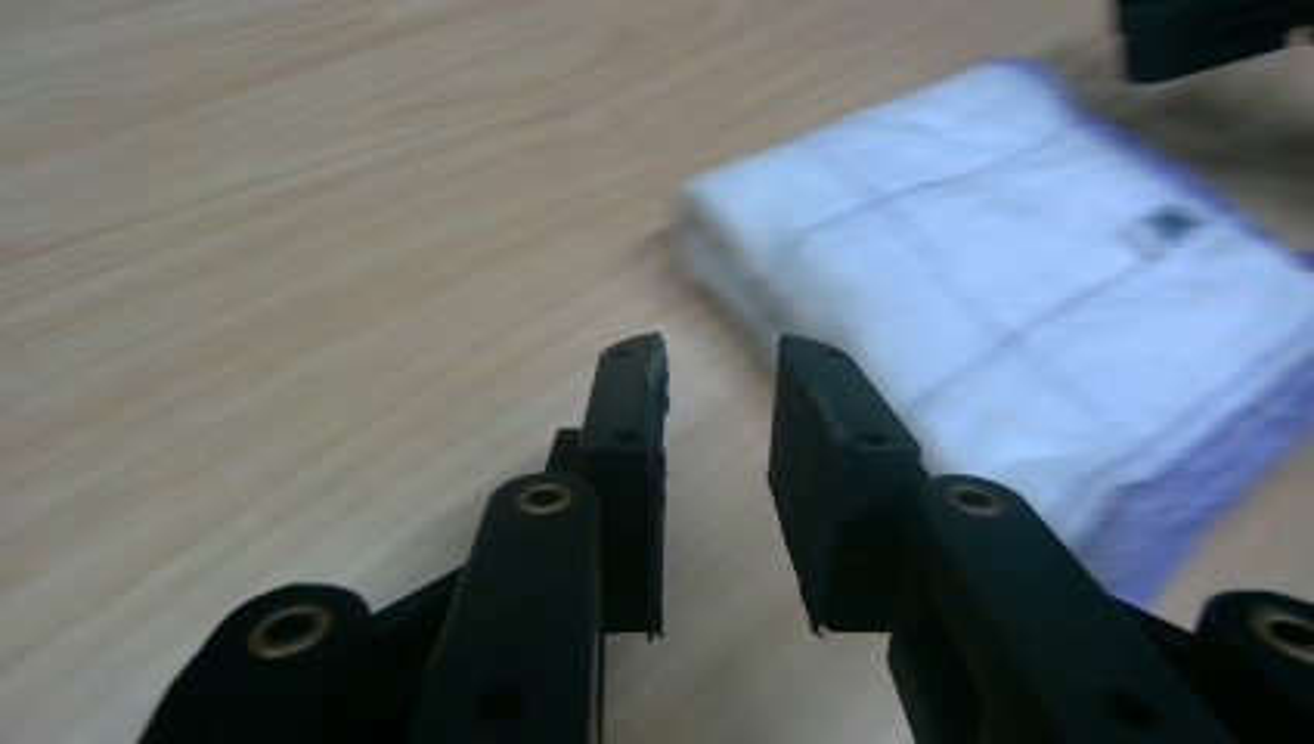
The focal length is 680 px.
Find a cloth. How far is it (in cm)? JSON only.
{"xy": [1061, 302], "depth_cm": 16.0}
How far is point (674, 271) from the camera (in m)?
0.182
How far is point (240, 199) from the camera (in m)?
0.185
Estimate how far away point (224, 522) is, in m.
0.132
